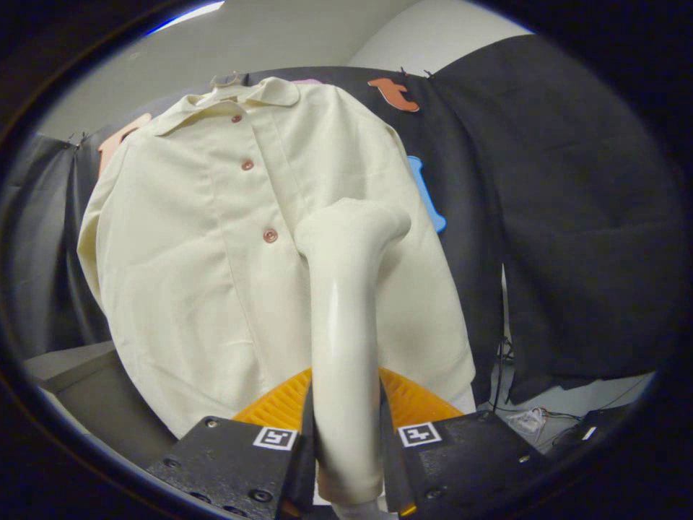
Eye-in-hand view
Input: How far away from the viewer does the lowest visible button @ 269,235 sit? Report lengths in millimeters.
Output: 228 millimeters
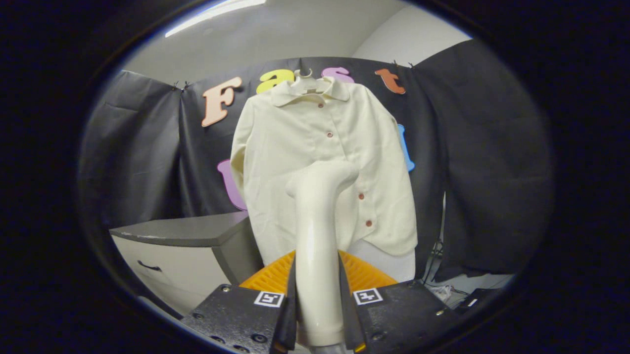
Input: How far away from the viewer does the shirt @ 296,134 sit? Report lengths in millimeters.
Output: 377 millimeters
